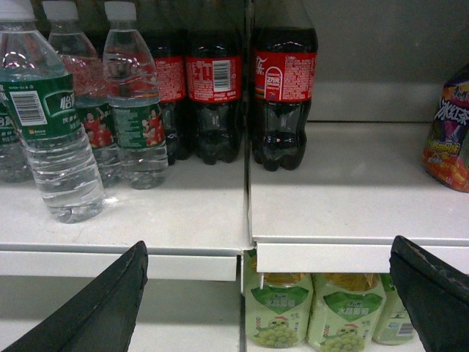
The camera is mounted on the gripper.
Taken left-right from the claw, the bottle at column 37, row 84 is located 193mm to the left.
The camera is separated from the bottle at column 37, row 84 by 259mm.
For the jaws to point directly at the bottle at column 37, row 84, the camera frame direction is up.
